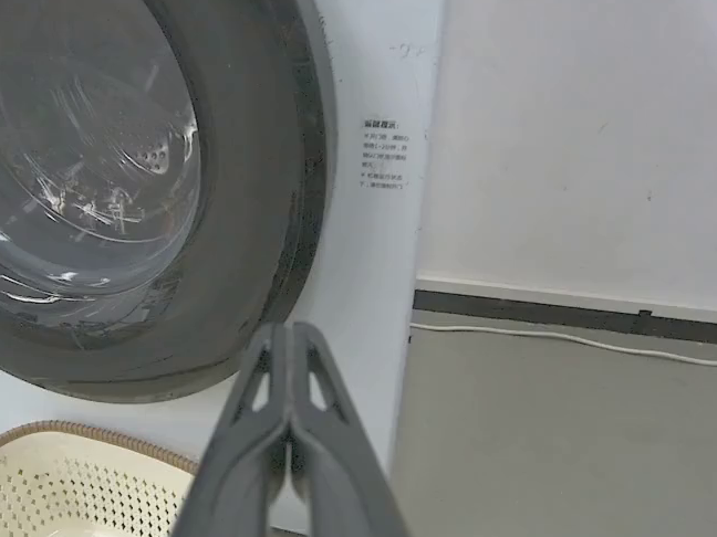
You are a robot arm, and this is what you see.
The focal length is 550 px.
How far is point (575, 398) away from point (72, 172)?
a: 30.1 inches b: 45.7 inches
a: 30.1 inches
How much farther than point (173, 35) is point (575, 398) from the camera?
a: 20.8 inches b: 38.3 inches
a: 20.8 inches
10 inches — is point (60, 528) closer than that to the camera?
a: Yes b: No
b: No
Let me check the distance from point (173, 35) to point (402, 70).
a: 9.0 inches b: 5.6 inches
b: 5.6 inches
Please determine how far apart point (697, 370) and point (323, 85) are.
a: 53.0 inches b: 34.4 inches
b: 34.4 inches
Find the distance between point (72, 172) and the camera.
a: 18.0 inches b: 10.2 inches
a: 18.0 inches
